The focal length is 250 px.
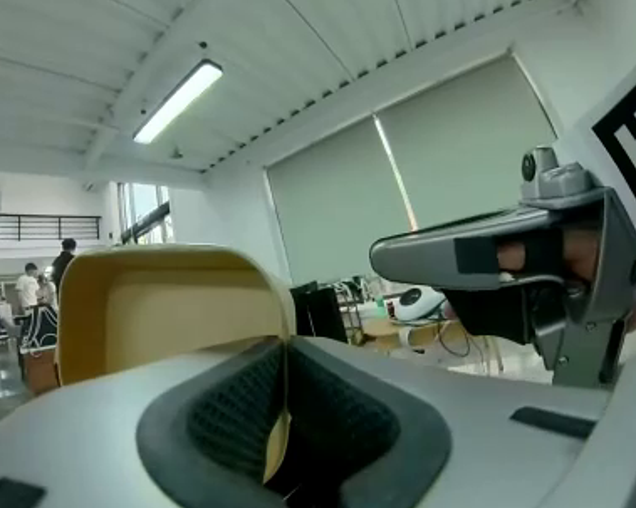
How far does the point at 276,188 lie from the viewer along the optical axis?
401.7 cm

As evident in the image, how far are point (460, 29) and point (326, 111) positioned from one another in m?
1.943

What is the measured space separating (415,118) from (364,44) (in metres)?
1.186

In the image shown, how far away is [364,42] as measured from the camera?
2.075 metres

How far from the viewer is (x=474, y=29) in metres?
1.980

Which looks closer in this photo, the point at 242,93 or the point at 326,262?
the point at 242,93

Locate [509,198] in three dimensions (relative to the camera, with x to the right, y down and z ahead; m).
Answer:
(2.290, -0.579, 2.654)

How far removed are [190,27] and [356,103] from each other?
220.4cm

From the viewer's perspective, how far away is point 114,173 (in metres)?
2.919

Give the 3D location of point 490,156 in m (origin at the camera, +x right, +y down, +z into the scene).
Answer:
(2.117, -1.092, 2.659)

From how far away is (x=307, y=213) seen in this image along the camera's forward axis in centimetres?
383.8

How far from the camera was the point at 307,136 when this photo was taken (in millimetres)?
3393

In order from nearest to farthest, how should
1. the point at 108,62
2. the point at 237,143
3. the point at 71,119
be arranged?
the point at 108,62, the point at 71,119, the point at 237,143

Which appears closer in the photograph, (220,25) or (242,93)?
(220,25)

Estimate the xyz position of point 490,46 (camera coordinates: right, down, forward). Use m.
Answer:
(2.161, -2.335, 2.138)

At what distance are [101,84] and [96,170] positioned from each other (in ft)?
5.023

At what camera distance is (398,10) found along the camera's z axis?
170.0 cm

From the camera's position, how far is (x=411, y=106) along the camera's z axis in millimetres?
2880

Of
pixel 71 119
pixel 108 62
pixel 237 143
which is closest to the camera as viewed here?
pixel 108 62

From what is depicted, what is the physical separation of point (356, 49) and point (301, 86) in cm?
77.2

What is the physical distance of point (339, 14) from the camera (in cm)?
166.7

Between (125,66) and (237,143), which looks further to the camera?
(237,143)

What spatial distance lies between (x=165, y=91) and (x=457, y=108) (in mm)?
3404
